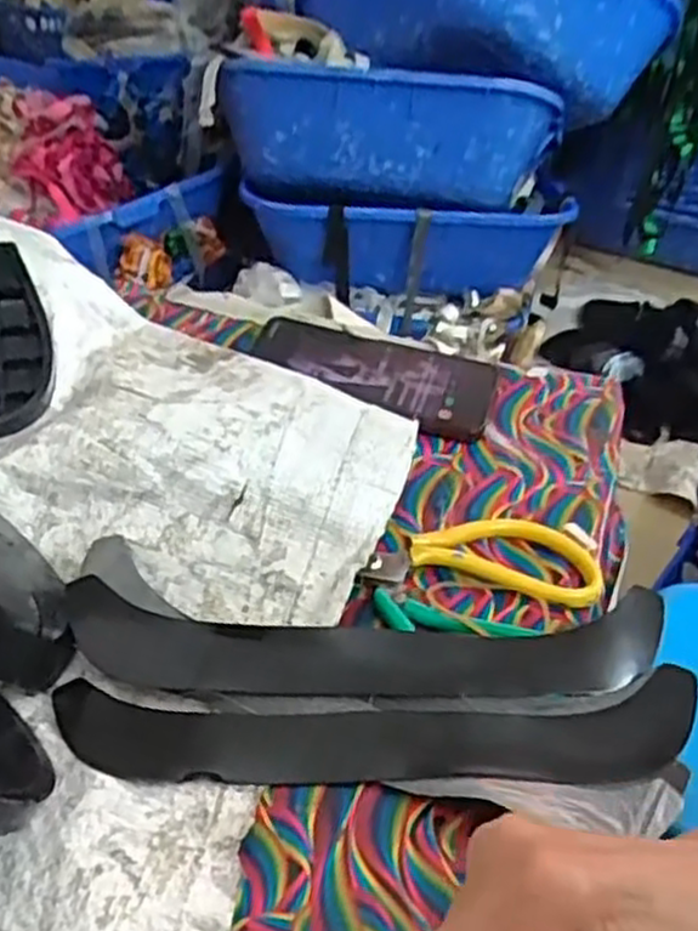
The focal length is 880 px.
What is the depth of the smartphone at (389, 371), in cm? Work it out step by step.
Edges: (249, 350), (491, 410)
Actual span parallel to the image plane: about 16.3 cm
Apparent span = sqrt((491 - 249)^2 + (410 - 350)^2) = 249 px
Depth = focal length * actual span / apparent span = 880 * 16.3 / 249 = 57.6 cm
